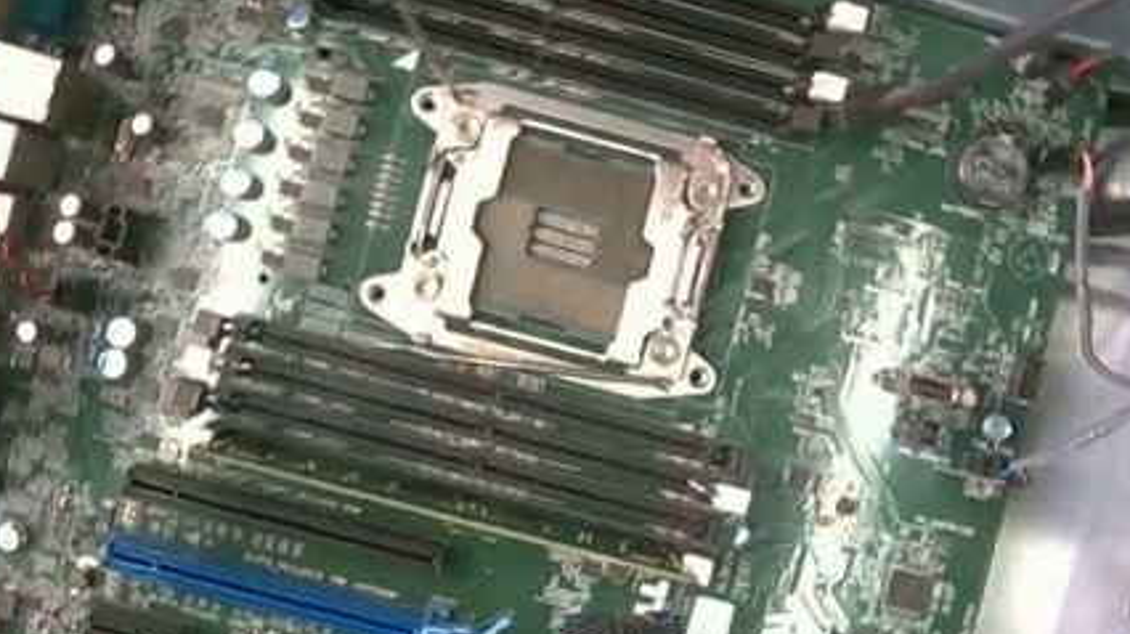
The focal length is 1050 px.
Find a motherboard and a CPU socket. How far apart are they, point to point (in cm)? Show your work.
Motherboard: at (473, 295), depth ~ 29.4 cm
CPU socket: at (568, 221), depth ~ 29.6 cm
Offset across the image ~ 3.4 cm
Depth offset = 29.6 - 29.4 = 0.2 cm
Straight-line distance = sqrt(offset across the image**2 + depth offset**2) = sqrt(3.4**2 + 0.2**2) = 3.4 cm
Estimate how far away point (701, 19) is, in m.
0.297
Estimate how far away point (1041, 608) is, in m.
0.316
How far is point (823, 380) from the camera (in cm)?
30.0
